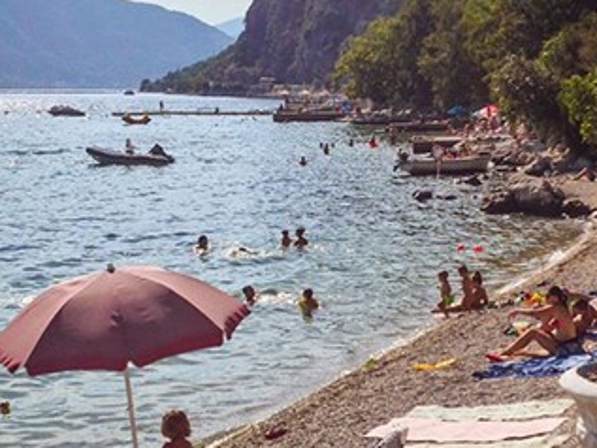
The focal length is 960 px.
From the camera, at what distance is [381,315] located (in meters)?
21.5

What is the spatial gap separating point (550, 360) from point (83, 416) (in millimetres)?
7331

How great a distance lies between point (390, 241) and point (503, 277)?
7378mm

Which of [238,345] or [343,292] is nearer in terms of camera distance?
[238,345]

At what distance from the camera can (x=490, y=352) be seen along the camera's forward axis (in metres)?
14.4

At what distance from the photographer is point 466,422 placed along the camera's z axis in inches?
414

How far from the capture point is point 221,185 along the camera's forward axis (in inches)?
2225

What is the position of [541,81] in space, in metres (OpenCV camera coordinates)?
(11.15, -6.53, 44.06)

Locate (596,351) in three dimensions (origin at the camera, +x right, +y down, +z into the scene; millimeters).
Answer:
(4099, 1743, 12908)

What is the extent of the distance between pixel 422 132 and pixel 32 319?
7330 centimetres

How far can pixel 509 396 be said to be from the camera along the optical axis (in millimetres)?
11686

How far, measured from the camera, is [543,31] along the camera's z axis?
56.9 metres

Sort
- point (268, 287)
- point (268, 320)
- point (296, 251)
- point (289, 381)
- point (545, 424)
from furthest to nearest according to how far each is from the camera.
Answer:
point (296, 251) → point (268, 287) → point (268, 320) → point (289, 381) → point (545, 424)

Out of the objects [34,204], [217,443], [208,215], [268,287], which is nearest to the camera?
[217,443]

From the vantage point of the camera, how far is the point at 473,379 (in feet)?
43.0

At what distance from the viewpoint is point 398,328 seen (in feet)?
66.3

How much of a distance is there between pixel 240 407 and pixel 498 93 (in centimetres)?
3409

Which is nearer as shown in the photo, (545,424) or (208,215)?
(545,424)

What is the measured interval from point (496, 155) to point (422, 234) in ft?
66.1

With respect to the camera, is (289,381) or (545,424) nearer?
(545,424)

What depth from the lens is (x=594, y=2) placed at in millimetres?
56843

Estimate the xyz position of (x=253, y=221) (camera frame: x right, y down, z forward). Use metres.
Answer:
(-1.85, -0.09, 40.44)

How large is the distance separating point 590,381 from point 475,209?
34531mm
